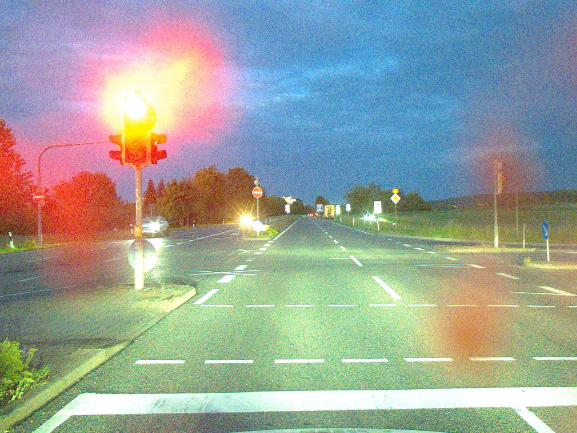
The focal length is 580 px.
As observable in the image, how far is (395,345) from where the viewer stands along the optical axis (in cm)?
681

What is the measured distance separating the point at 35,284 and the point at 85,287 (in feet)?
6.64

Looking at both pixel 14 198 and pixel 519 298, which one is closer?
pixel 519 298

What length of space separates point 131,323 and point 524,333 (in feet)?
17.3

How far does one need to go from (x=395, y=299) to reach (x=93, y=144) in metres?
29.3

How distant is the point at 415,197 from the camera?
149 ft

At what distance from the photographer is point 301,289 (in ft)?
38.9

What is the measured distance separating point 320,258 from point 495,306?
11.1 m

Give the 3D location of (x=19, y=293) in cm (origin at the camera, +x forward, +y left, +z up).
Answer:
(1205, 543, -148)

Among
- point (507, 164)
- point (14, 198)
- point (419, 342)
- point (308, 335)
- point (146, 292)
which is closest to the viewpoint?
point (419, 342)

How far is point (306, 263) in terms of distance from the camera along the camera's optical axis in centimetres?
1828

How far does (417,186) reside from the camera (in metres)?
45.2

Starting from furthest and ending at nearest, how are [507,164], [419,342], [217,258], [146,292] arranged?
[507,164] → [217,258] → [146,292] → [419,342]

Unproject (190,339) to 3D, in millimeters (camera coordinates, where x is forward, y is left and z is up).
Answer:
(7189, 1192, -1433)

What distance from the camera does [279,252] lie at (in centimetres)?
2418

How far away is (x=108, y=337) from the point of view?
7230 millimetres

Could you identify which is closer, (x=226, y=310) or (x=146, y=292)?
(x=226, y=310)

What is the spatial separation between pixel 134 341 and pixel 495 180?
21607 millimetres

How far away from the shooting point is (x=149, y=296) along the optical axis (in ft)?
33.1

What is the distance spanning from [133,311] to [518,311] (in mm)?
6106

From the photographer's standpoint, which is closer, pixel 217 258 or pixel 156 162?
pixel 156 162

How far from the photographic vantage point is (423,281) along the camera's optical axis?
13469mm

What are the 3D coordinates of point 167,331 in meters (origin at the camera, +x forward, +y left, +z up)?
(7.75, 1.59, -1.44)
